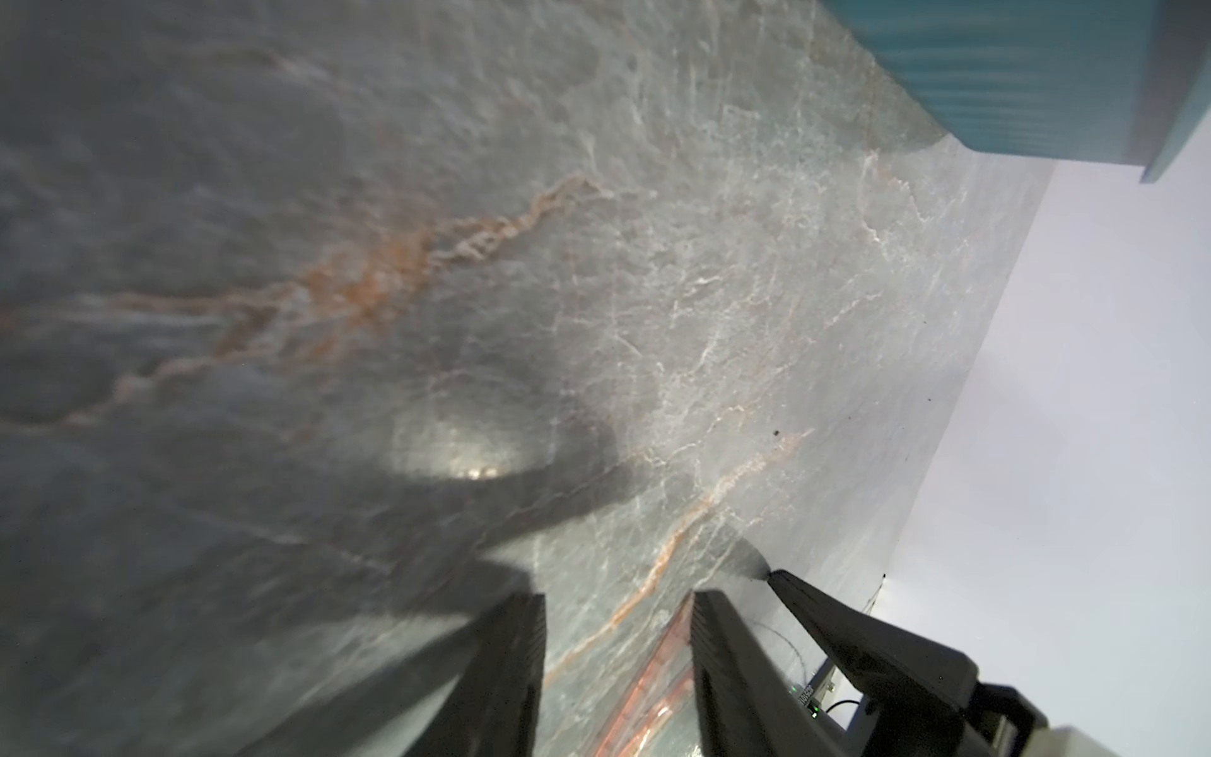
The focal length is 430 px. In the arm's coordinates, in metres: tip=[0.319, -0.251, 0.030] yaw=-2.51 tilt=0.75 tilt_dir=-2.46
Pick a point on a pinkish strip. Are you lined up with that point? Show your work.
Pinkish strip: pixel (655, 683)
Spot straight below the gripper: (570, 573)
Error right in the image ≈ 0.035 m
Error up in the image ≈ -0.081 m
Image right, in the arm's axes = (cos(yaw), sin(yaw)) = (cos(-2.51), sin(-2.51)) = (-0.807, -0.590)
Image up, in the arm's axes = (-sin(yaw), cos(yaw)) = (0.590, -0.807)
Move = error right × image right + error up × image up = 0.035 × (-0.807, -0.590) + (-0.081) × (0.590, -0.807) = (-0.076, 0.045) m
Goal = tip + move = (0.319, -0.251) + (-0.076, 0.045) = (0.243, -0.206) m
Distance to move = √((-0.076)² + 0.045²) = 0.088 m
Lined up (within 0.02 m)? 0.088 ≥ 0.02, so no
